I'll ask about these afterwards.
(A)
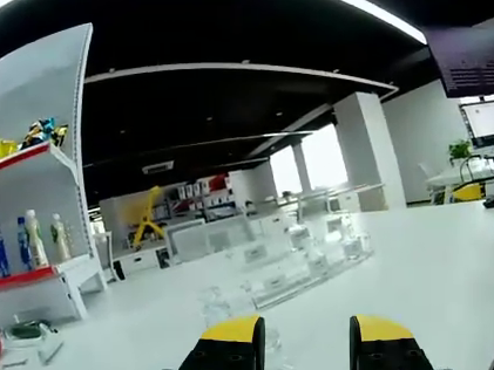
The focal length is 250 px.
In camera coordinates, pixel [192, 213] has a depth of 231.3 inches.
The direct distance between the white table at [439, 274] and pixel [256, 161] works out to 239.6 inches.
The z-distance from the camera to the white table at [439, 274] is 12.3 inches.
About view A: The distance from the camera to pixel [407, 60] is 131.9 inches.
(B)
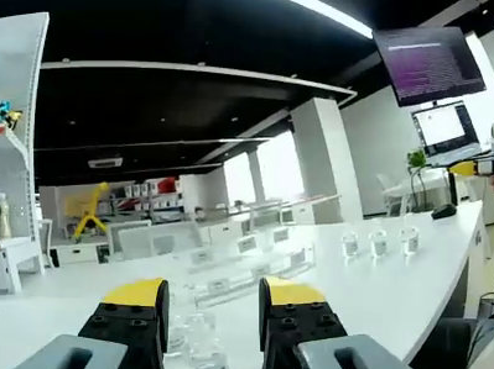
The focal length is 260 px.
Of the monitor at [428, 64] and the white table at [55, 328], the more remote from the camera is the monitor.
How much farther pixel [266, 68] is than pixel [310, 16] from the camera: 38.4 inches.
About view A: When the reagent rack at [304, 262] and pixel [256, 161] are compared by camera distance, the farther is pixel [256, 161].
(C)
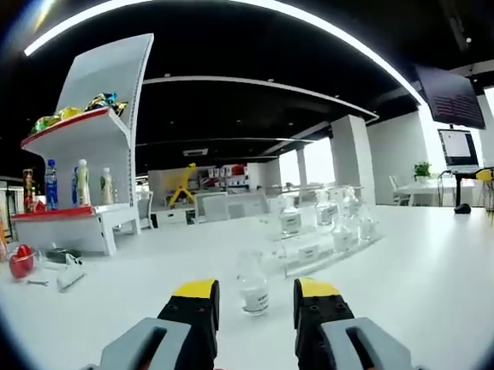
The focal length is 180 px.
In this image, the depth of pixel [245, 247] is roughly 21.3 inches.
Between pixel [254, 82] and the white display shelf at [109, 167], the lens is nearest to the white display shelf at [109, 167].
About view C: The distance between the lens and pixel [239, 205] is 48.0 inches.
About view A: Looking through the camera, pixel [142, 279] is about 39.6 inches away.
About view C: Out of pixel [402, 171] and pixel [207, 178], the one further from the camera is pixel [207, 178].
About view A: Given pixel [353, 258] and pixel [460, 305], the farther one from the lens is pixel [353, 258].
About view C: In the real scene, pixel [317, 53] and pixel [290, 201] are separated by 114.9 inches, point to point.
